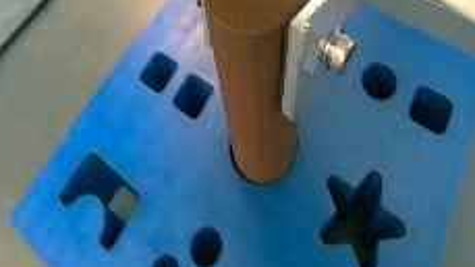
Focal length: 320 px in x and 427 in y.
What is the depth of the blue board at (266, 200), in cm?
19.3
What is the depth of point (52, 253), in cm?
19.3
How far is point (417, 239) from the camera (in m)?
0.172
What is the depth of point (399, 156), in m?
0.191
